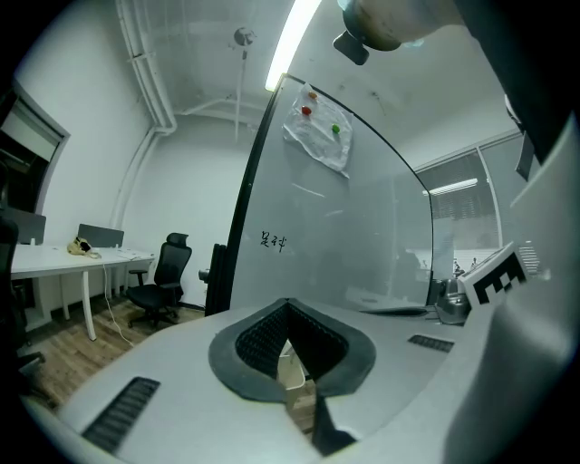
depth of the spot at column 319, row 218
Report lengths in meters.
0.292 m

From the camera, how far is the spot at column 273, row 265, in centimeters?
24.4 cm

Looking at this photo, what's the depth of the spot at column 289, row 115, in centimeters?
28.3 cm

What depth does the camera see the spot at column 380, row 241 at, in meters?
0.385 m

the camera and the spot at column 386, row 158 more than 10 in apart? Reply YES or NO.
YES

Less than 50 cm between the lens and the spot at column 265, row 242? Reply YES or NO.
YES

